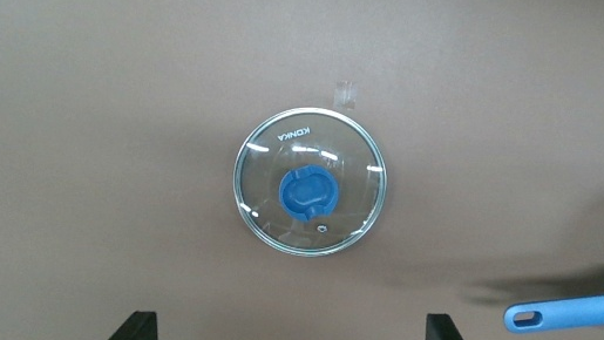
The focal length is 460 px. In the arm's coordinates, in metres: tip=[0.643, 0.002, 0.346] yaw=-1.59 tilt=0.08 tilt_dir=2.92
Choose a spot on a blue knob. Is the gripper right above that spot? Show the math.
Blue knob: pixel (310, 189)
Spot straight below the gripper: (318, 154)
Error right in the image ~ -0.007 m
Error up in the image ~ -0.027 m
Image right, in the arm's axes = (cos(yaw), sin(yaw)) = (cos(-1.59), sin(-1.59)) = (-0.019, -1.000)
Image up, in the arm's axes = (-sin(yaw), cos(yaw)) = (1.000, -0.019)
Move = error right * image right + error up * image up = -0.007 * (-0.019, -1.000) + (-0.027) * (1.000, -0.019) = (-0.027, 0.008) m
New position = tip + move = (0.643, 0.002) + (-0.027, 0.008) = (0.616, 0.010) m
Length of the move = sqrt((-0.027)**2 + 0.008**2) = 0.028 m
Lined up (within 0.02 m)? 0.028 >= 0.02, so no
